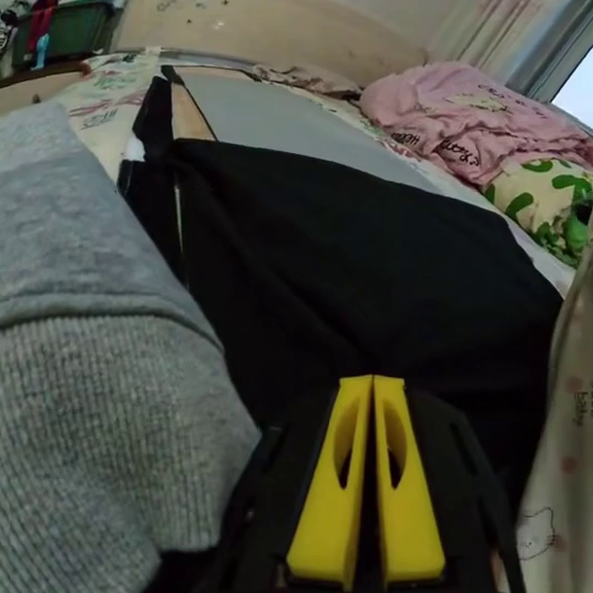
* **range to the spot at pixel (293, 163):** 47 centimetres
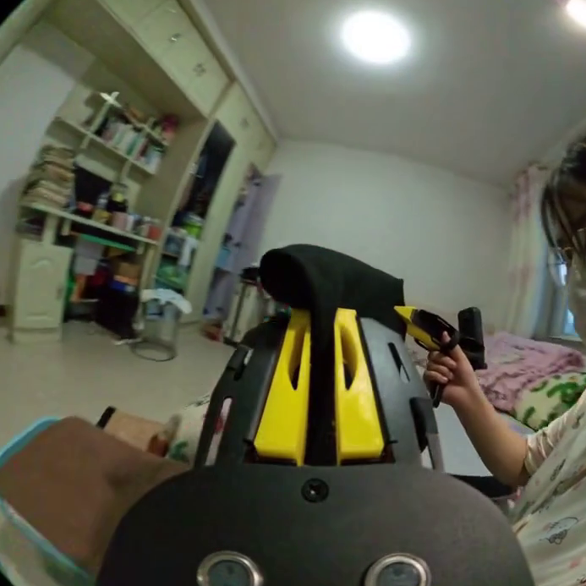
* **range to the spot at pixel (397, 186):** 401 centimetres
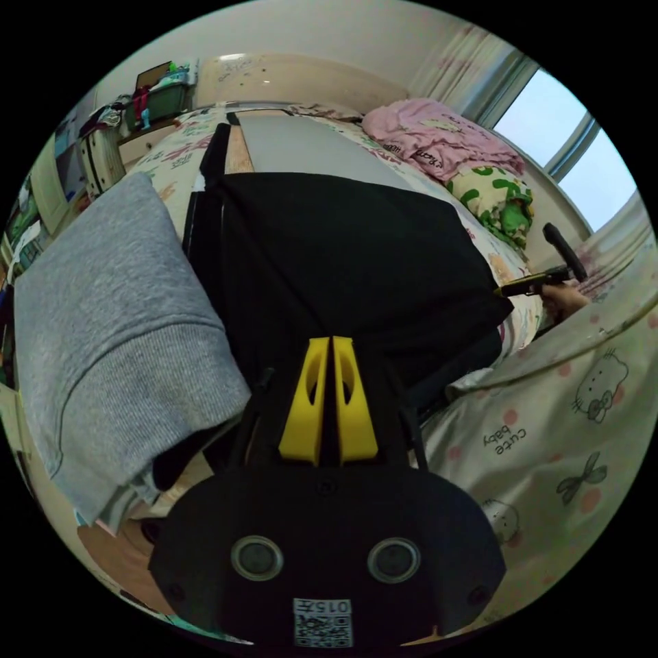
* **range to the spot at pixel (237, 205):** 29 centimetres
